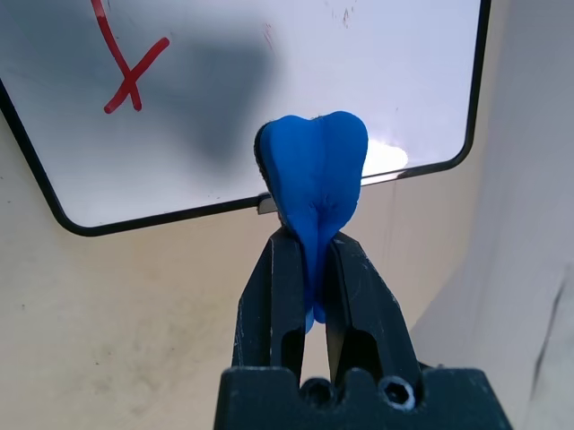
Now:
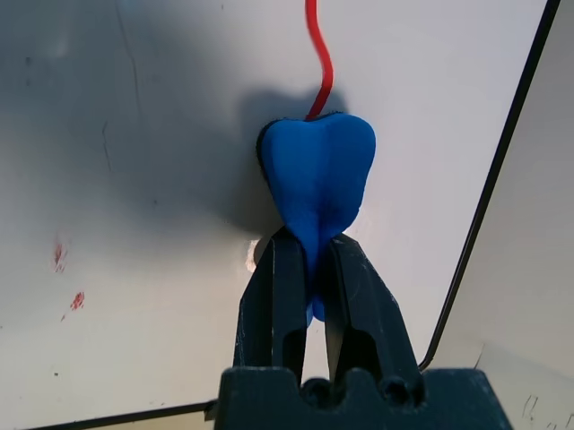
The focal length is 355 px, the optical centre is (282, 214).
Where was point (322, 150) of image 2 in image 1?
moved
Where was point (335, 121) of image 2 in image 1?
moved
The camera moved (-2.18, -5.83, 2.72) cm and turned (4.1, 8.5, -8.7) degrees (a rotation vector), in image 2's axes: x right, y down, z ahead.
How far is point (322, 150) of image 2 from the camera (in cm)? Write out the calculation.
In image 1: it moved, so can't triangulate
Depth: about 10.8 cm
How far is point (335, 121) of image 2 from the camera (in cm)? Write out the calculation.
In image 1: it moved, so can't triangulate
Depth: about 10.7 cm
